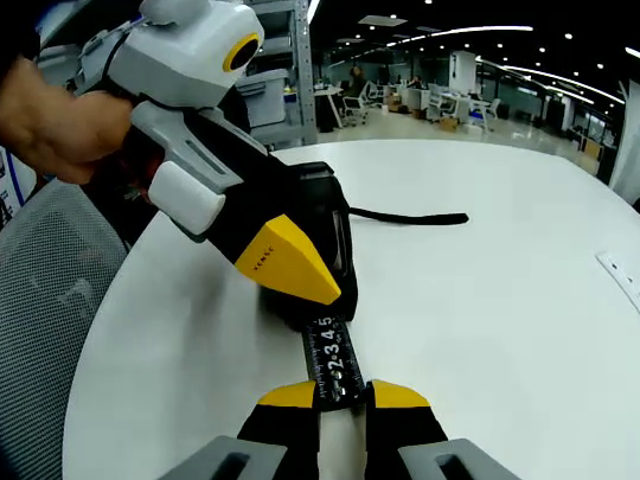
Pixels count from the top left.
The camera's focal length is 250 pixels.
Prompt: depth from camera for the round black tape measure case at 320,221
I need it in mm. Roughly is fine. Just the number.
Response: 128

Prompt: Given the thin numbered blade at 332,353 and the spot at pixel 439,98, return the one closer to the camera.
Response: thin numbered blade at 332,353

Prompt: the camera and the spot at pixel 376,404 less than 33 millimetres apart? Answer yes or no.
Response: No

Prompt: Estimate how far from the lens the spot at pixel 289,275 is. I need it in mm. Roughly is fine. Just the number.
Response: 112

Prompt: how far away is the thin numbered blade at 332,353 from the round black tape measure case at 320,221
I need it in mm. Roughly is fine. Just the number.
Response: 68

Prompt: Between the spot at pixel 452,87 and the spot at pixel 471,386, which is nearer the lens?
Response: spot at pixel 471,386

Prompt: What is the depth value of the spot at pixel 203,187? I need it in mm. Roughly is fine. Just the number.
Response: 91

